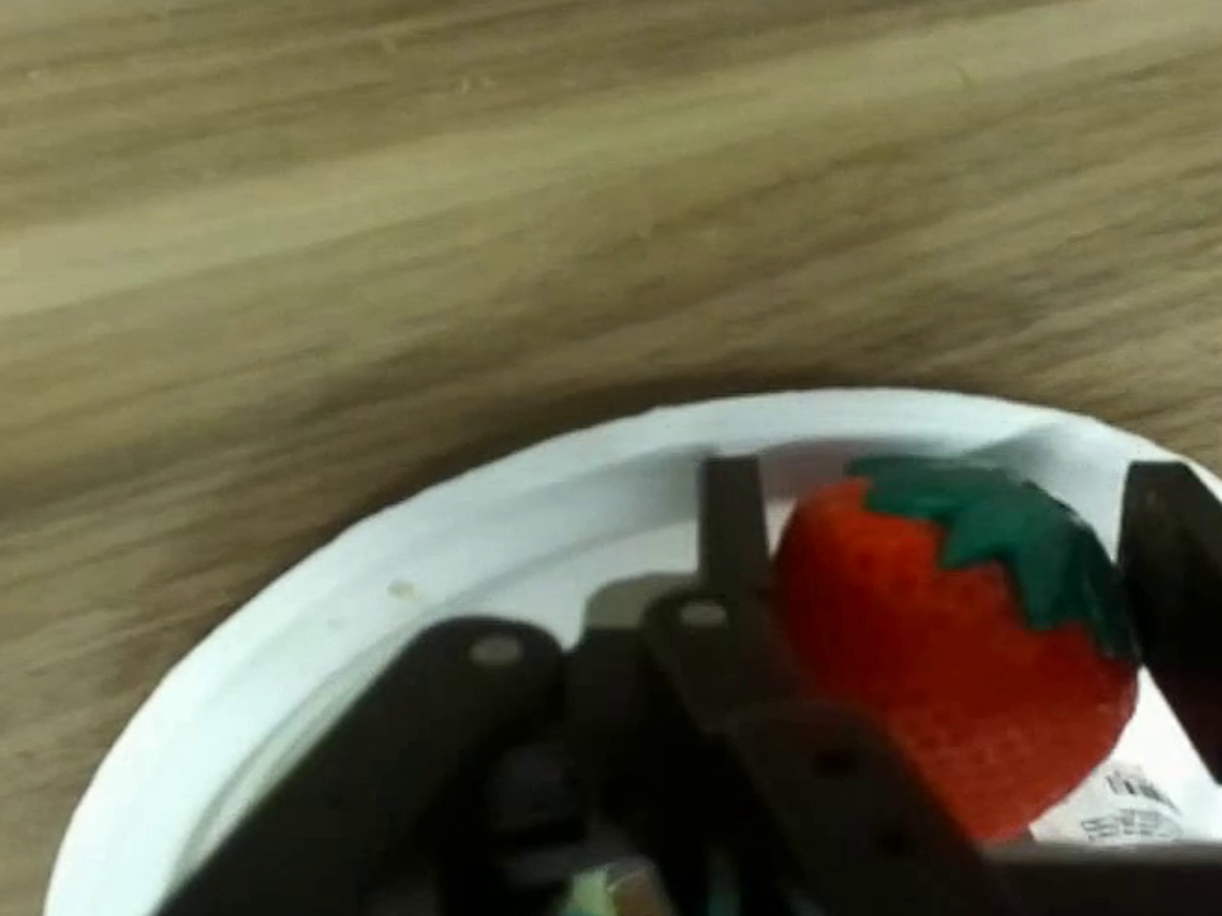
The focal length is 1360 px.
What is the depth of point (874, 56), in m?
0.173
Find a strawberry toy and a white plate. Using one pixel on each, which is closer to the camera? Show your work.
Strawberry toy: pixel (946, 685), depth ≈ 14.7 cm
White plate: pixel (149, 776), depth ≈ 18.5 cm
Comparison: 14.7 < 18.5
Closer to the camera: strawberry toy
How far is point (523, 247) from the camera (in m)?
0.176
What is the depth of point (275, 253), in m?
0.169
